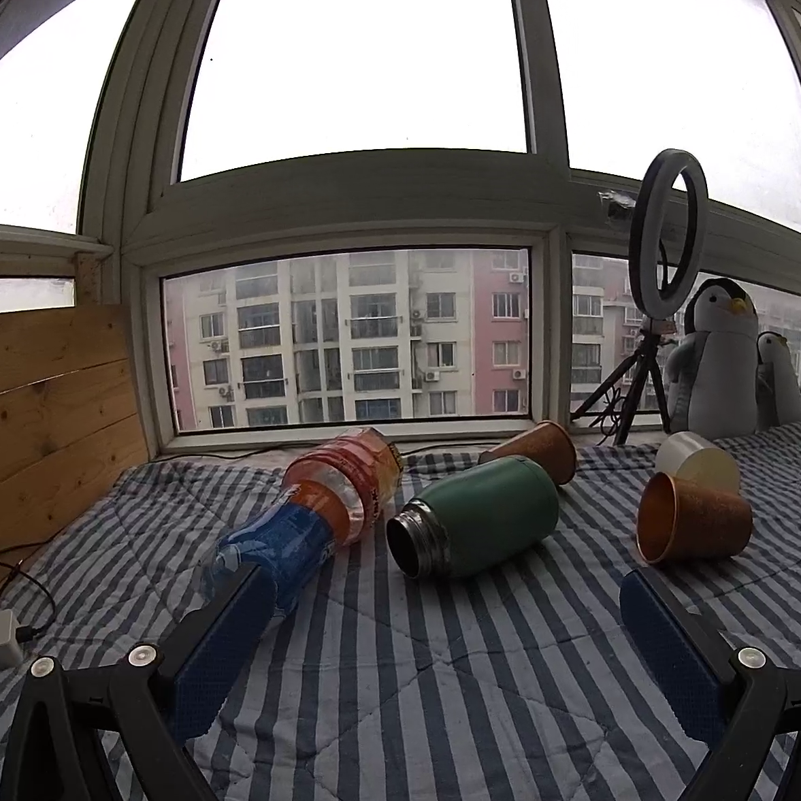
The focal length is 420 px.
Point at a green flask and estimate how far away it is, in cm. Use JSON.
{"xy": [474, 516], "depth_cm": 28.2}
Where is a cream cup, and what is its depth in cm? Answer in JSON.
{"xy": [699, 459], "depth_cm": 33.8}
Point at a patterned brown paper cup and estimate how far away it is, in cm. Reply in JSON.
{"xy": [695, 527], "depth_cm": 26.3}
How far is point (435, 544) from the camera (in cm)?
26.8
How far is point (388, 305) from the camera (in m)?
0.637
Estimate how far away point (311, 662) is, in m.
0.208
